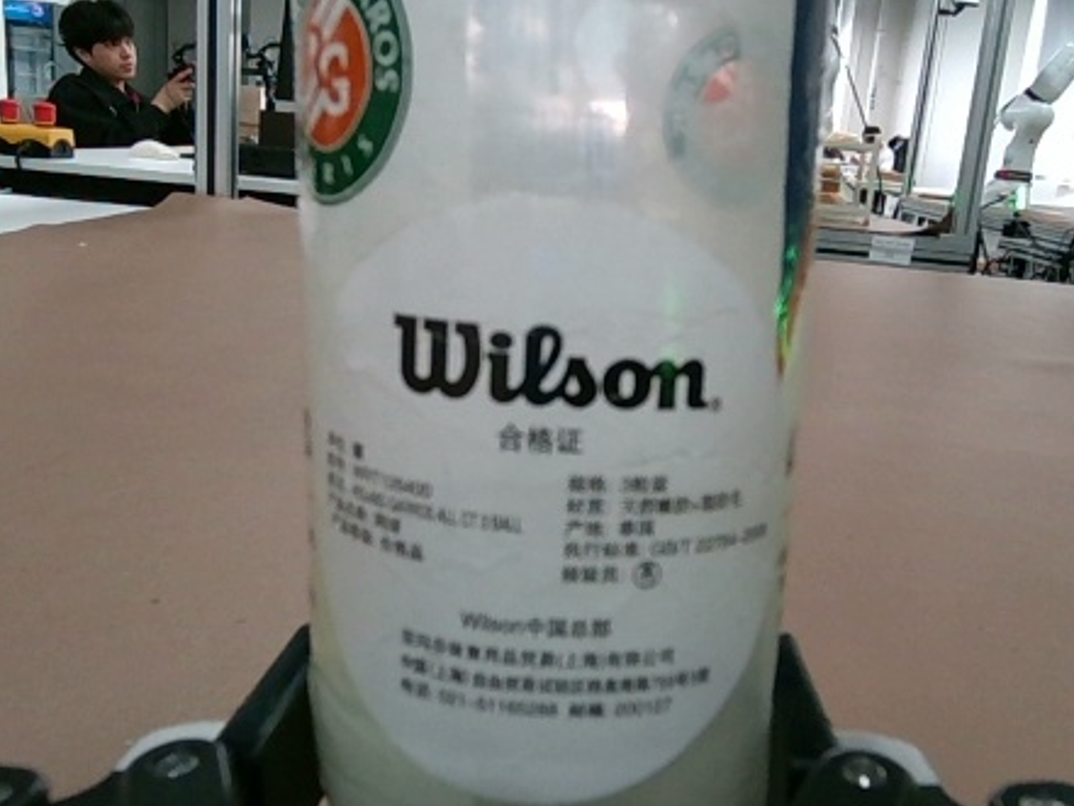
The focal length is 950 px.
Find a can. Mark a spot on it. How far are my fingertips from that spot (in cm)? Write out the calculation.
Where the fingertips would meet: pixel (544, 706), depth ~ 16.4 cm
Can: pixel (549, 315), depth ~ 9.5 cm
Ahead = object depth - fingertip depth = 9.5 - 16.4 = -6.9 cm
Right of the fingertips ~ 0.5 cm
Down from the fingertips ~ -6.6 cm
Distance = sqrt(ahead**2 + right**2 + down**2) = sqrt((-6.9)**2 + 0.5**2 + (-6.6)**2) = 9.6 cm
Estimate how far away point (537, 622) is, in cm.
10.1
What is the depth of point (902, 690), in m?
0.23
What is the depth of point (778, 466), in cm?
10.9
